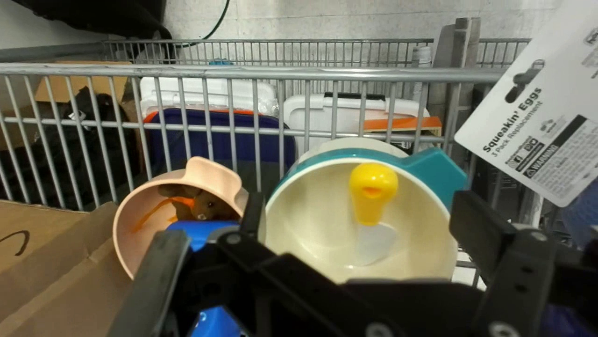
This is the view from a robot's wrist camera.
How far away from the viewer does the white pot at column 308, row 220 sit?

247 millimeters

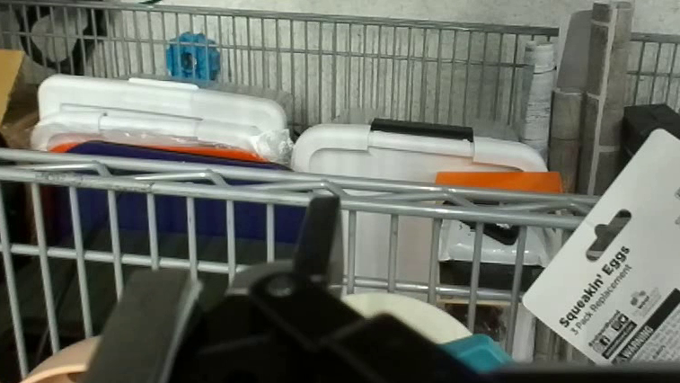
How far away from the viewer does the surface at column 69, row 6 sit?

962 millimeters

